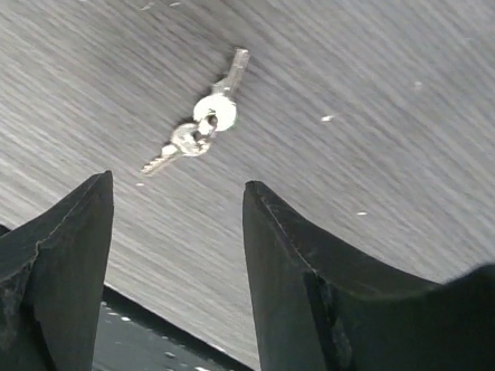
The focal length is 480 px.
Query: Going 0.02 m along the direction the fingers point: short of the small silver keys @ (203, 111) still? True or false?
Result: true
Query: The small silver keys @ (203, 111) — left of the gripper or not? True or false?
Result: false
